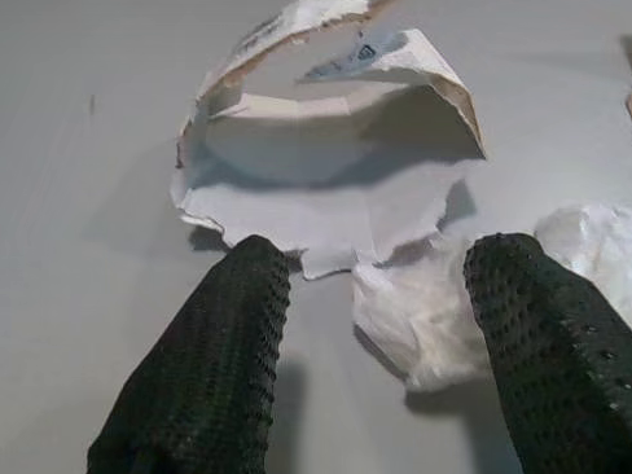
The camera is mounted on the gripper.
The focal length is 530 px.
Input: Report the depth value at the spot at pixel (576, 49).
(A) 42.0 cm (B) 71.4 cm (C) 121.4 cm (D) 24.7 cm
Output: D
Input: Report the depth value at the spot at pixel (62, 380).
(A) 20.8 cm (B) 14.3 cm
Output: B
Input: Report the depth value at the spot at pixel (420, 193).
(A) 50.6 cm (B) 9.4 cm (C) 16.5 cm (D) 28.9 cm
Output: C
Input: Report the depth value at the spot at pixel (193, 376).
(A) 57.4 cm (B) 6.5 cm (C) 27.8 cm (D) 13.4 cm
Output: B
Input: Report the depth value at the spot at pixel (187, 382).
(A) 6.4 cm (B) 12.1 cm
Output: A
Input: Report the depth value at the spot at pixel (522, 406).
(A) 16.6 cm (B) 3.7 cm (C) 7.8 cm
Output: C
